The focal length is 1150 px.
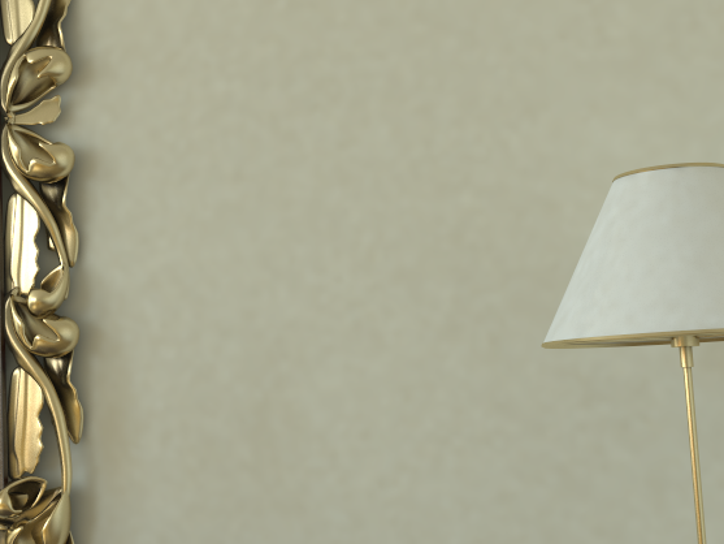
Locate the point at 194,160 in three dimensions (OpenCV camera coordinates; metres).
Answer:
(-0.31, -0.20, 2.09)

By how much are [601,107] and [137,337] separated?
0.91 m

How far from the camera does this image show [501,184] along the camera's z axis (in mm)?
1963

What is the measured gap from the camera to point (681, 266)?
1444 millimetres

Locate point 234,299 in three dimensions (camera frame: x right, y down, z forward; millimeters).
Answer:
(-228, 50, 2049)

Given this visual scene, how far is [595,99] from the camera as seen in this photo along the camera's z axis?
194cm

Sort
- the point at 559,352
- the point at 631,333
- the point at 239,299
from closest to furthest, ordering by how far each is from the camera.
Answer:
the point at 631,333 → the point at 559,352 → the point at 239,299

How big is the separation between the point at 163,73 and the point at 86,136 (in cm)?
19

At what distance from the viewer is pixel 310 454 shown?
6.54 ft

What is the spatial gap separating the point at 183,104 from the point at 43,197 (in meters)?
0.32

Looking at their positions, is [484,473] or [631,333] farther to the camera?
[484,473]

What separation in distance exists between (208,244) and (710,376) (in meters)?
0.88

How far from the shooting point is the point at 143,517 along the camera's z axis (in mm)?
2051

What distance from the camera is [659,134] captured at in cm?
191

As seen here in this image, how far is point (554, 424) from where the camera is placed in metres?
1.91

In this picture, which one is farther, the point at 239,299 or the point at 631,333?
the point at 239,299

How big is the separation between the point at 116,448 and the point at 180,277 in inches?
13.0

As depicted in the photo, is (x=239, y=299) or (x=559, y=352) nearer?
(x=559, y=352)

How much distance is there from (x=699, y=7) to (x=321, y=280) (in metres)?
0.78

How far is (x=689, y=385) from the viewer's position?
1566 millimetres

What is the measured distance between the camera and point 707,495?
1850 millimetres

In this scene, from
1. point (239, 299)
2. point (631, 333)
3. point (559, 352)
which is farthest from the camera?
point (239, 299)

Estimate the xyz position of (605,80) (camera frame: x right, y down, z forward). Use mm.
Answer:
(405, -321, 1942)
